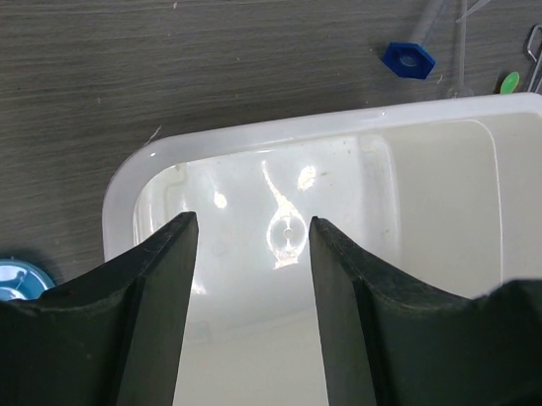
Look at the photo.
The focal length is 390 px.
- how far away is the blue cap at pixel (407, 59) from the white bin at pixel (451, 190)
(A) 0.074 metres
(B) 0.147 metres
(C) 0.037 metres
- B
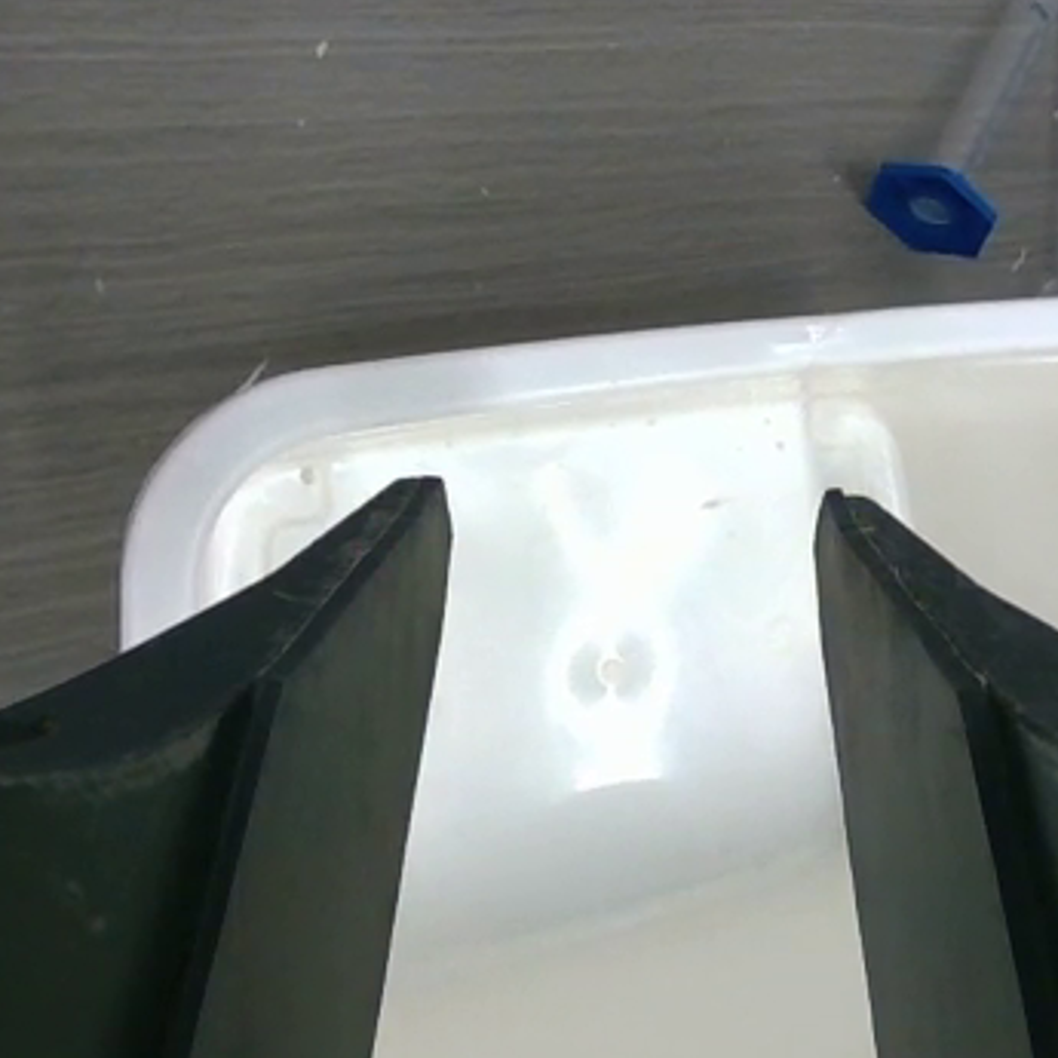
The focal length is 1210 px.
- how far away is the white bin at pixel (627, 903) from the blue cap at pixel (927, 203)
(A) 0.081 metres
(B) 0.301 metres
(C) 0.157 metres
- B
